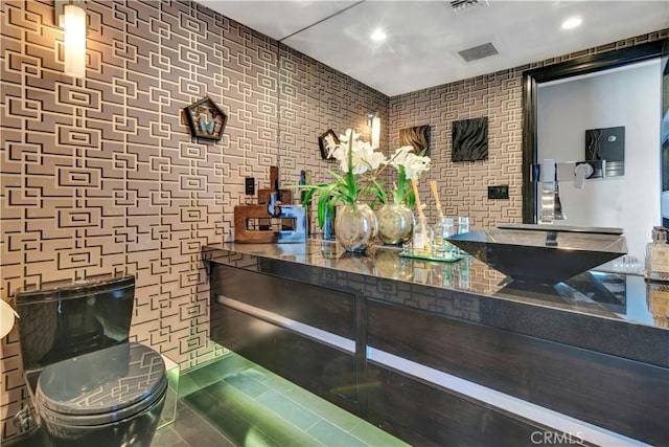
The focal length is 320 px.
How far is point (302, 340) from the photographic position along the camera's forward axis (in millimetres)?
1373

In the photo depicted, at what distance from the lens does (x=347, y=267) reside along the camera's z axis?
49.2 inches

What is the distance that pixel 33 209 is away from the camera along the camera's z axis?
131 centimetres

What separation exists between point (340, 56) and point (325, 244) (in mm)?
1286

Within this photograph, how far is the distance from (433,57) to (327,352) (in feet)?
5.65

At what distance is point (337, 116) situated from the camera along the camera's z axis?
238 centimetres

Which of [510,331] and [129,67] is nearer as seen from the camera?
[510,331]

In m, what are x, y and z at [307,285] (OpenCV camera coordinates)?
(-0.11, 0.26, 1.34)

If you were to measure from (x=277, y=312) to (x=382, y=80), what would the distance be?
1590 mm

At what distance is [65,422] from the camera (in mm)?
990

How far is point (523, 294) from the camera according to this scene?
2.81ft

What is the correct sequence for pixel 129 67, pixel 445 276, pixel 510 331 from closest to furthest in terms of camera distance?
1. pixel 510 331
2. pixel 445 276
3. pixel 129 67

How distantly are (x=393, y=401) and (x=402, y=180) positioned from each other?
3.33 ft

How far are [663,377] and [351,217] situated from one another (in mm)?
1130

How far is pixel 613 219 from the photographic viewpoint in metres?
1.34

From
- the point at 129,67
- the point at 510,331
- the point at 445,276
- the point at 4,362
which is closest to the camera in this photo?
the point at 510,331

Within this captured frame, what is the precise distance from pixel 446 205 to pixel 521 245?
87cm

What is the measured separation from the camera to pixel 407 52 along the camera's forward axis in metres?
1.93

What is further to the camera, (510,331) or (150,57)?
(150,57)

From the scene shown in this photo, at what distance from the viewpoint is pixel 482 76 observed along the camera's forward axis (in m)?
1.76

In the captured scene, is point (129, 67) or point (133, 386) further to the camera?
point (129, 67)

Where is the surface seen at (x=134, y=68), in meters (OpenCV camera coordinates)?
(-0.99, -0.76, 1.58)

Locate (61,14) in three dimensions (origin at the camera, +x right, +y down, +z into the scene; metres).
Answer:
(-1.15, -0.88, 1.35)
